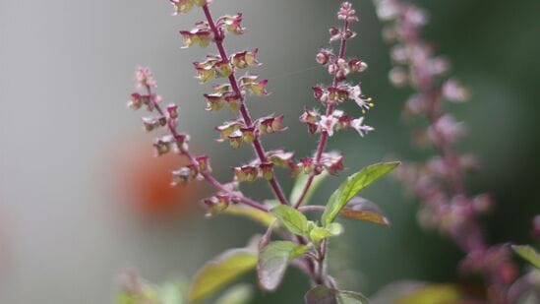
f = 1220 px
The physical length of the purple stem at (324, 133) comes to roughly 5.3 centimeters.
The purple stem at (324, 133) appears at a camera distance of 33.3 centimeters.
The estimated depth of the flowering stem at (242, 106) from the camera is 33.2 centimeters.
